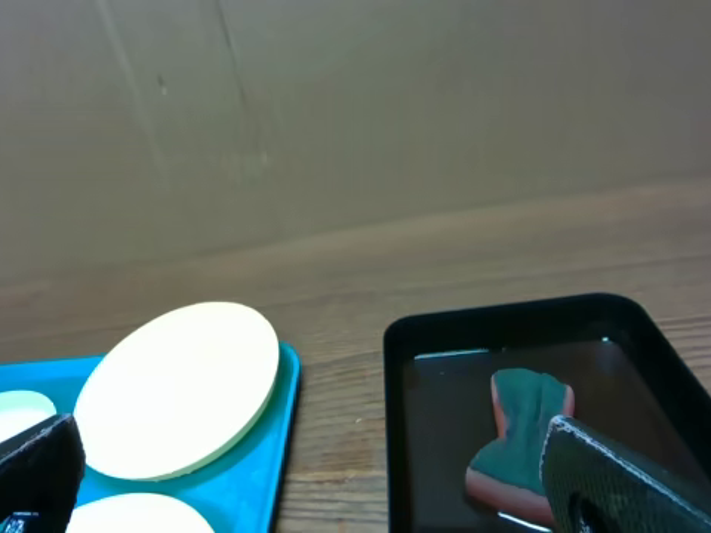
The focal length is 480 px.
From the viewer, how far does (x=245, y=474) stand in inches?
13.44

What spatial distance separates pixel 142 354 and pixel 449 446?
0.971 feet

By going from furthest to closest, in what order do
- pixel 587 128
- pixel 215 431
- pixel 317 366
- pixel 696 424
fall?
pixel 587 128, pixel 317 366, pixel 215 431, pixel 696 424

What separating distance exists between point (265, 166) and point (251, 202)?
0.182 ft

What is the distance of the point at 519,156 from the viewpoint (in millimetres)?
602

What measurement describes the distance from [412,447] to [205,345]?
22.2cm

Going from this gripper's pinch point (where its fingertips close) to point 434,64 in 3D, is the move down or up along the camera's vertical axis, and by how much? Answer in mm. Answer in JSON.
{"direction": "up", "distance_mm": 263}

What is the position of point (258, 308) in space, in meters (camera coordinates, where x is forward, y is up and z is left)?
(0.528, -0.047, 0.108)

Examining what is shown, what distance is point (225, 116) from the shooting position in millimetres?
586

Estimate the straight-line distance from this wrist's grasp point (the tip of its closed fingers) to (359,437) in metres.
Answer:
0.28

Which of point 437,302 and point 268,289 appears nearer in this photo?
point 437,302

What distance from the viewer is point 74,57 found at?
554mm

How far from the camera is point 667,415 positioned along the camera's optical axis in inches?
12.87

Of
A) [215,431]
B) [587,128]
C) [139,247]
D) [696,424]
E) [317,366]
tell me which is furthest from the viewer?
[139,247]

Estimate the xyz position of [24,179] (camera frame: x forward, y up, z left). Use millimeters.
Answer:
(638, 123, 471)

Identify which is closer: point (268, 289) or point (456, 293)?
point (456, 293)

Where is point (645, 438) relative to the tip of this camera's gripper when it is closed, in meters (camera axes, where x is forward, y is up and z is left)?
(0.222, -0.073, -0.189)

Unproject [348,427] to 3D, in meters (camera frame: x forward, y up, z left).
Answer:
(0.367, -0.122, 0.006)

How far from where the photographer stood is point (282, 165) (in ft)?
2.02

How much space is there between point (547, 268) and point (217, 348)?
33.2 centimetres

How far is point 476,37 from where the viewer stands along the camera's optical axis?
53.7 cm

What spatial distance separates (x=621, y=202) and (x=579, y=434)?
1.857 ft

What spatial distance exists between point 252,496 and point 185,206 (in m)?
0.44

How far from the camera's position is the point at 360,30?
0.54 metres

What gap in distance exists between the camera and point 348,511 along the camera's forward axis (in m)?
0.31

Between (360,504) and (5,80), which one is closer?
(360,504)

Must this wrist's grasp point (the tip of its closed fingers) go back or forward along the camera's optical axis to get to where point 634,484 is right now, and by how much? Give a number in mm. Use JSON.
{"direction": "back", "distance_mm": 22}
